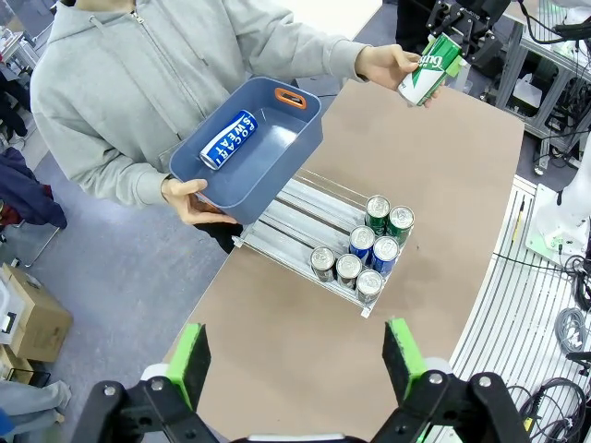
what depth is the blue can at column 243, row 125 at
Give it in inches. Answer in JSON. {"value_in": 25.8}
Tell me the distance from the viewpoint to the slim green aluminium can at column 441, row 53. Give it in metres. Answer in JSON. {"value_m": 0.436}
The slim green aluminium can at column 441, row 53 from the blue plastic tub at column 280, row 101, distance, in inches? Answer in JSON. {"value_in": 14.2}
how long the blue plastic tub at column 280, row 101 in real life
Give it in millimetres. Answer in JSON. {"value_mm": 290}
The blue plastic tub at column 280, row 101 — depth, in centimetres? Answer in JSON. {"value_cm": 68.5}
